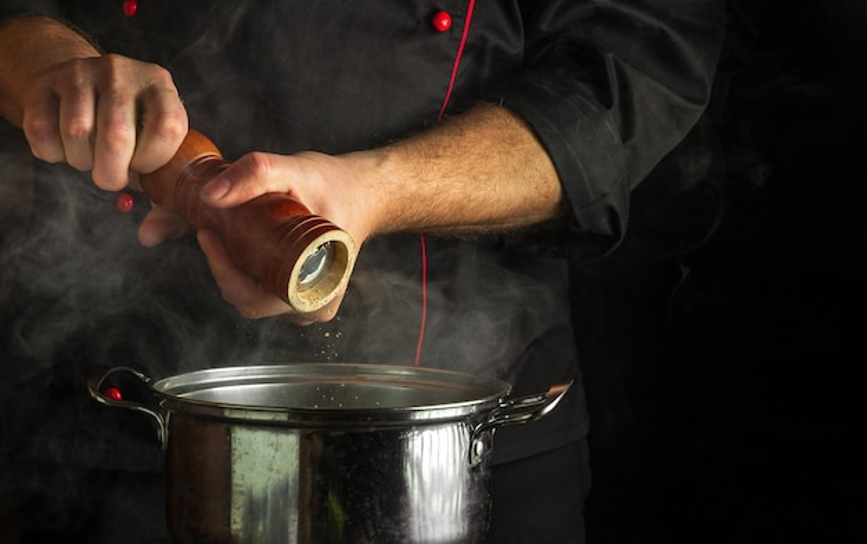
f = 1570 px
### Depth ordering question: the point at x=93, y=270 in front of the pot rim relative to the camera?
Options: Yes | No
No

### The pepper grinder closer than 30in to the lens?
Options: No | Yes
No

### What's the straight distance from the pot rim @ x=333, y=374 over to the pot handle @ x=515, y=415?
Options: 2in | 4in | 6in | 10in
6in

